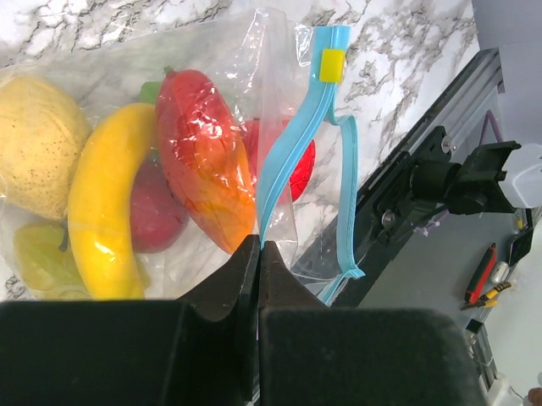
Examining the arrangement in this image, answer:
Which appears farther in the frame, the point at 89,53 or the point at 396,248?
the point at 396,248

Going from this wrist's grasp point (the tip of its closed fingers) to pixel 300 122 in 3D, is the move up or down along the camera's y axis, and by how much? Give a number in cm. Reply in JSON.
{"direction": "up", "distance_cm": 5.6}

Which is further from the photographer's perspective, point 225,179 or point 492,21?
point 492,21

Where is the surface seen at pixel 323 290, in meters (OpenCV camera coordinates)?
(0.066, 0.111, 0.442)

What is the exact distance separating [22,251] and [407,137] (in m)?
0.487

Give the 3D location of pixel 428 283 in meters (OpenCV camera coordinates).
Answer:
(0.292, 0.145, 0.622)

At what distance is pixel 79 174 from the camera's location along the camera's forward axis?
0.197 m

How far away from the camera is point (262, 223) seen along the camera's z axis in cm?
13.7

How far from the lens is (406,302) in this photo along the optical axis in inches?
23.06

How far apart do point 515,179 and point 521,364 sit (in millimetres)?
2374

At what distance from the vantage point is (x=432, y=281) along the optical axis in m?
0.629

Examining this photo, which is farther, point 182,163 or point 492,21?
point 492,21

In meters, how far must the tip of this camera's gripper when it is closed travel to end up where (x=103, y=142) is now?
0.124

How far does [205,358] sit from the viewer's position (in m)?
0.050

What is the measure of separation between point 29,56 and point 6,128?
2.52 inches

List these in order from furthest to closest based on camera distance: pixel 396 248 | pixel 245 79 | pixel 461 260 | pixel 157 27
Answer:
pixel 461 260 > pixel 396 248 > pixel 245 79 > pixel 157 27

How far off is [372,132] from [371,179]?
0.066 m

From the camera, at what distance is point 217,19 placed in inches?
11.75

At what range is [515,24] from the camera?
0.549m

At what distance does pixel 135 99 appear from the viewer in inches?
10.65

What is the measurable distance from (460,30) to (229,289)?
624mm

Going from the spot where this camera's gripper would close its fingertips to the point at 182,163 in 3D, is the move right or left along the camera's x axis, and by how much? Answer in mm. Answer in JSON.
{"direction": "left", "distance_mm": 46}

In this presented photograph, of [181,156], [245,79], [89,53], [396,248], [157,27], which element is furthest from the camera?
[396,248]

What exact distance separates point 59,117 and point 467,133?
0.637 metres

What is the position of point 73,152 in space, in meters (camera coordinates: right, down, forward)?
(-0.125, -0.034, 0.205)

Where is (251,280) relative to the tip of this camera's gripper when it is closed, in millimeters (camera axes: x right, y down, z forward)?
(0, 3, -53)

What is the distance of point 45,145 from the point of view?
0.201m
